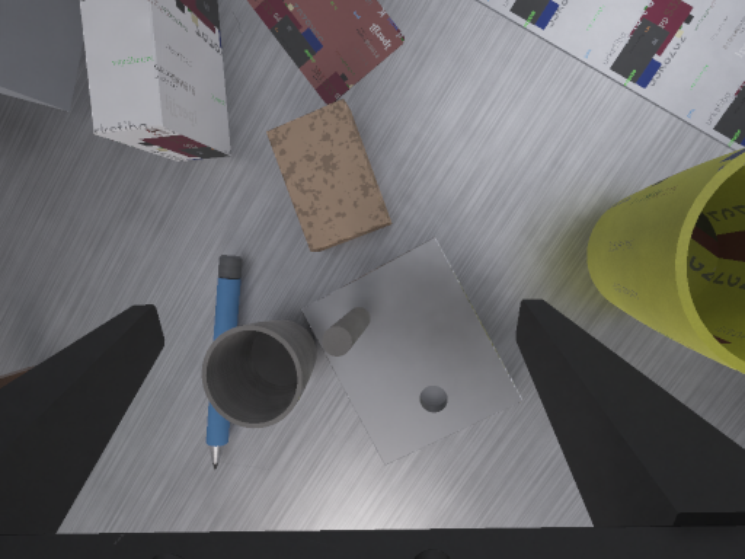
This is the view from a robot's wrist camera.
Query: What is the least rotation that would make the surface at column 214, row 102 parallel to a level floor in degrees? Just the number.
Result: 90
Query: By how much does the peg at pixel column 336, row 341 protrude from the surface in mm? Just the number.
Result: 56
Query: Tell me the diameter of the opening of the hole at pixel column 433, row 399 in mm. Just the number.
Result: 14
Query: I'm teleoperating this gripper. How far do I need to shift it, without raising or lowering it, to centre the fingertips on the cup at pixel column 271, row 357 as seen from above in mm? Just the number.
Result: 71
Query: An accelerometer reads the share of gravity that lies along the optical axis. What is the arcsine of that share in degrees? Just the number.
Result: 81
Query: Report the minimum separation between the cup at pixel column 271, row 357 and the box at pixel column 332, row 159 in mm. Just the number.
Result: 40
